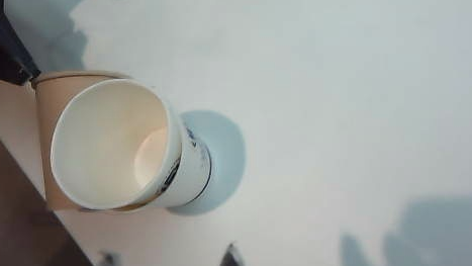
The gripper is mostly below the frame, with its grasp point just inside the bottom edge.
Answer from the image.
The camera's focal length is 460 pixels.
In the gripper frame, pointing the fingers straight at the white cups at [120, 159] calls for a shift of 67 millimeters to the left and 151 millimeters down.
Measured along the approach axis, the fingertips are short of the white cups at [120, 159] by 198 millimeters.
